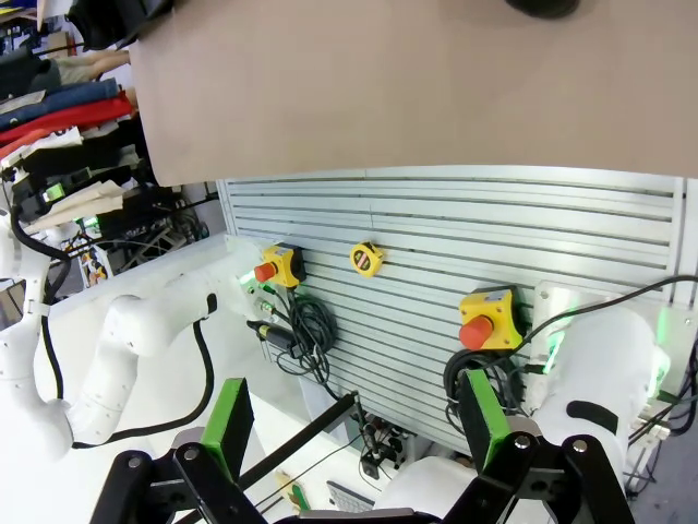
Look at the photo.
Prompt: Compute the norm of the vector from pixel (243, 350) to the slatted panel at pixel (436, 251). Give it in feet. No need to be exact. Return JSON.
Response: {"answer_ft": 5}

Prompt: Find the depth of pixel (683, 206). Give it in feet. No need to be exact. Return JSON.
Response: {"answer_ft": 1}

Prompt: whether pixel (88, 260) is farther from the viewer than the slatted panel at pixel (436, 251)
Return JSON.
Response: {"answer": true}

Prompt: Can you tell how far pixel (160, 250) is from the camera? Give it in feet. No need to be exact. Return JSON.
Response: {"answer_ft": 11}

Prompt: If you measured straight from pixel (160, 250) to pixel (599, 115) with a ruler, what would you get? Give it in feet. No need to be exact. Return JSON.
Response: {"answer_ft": 12}

Prompt: How far is it from pixel (88, 260) over to pixel (683, 206)? Give it in feet. No need to be exact. Return JSON.
Response: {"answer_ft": 12}

